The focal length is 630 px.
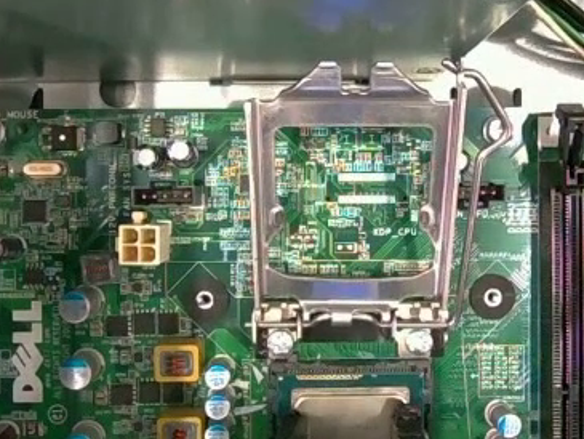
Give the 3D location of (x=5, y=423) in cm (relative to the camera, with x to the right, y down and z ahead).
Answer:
(-7.4, 5.3, 16.8)

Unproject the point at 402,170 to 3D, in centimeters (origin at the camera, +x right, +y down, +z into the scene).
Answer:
(2.9, -1.3, 16.4)

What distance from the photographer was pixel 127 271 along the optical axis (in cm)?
16.7

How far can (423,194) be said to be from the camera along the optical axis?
165 millimetres

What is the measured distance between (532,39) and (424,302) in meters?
0.078

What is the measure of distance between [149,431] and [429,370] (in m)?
0.075

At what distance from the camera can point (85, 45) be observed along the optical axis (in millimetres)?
130

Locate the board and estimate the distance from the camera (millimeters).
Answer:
[58,281], 167 millimeters

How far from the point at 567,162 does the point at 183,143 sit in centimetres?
9.6

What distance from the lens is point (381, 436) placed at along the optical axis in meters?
0.158

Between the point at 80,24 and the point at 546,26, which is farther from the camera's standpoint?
the point at 546,26

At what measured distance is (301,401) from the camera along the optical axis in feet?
0.527

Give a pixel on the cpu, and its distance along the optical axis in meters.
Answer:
(354, 431), 0.159 meters

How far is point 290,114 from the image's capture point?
0.140 metres

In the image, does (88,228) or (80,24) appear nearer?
(80,24)

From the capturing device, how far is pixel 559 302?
0.532 ft

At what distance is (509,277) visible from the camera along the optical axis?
0.165 metres

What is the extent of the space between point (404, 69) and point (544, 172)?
4.6 centimetres

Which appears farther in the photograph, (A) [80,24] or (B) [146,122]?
(B) [146,122]
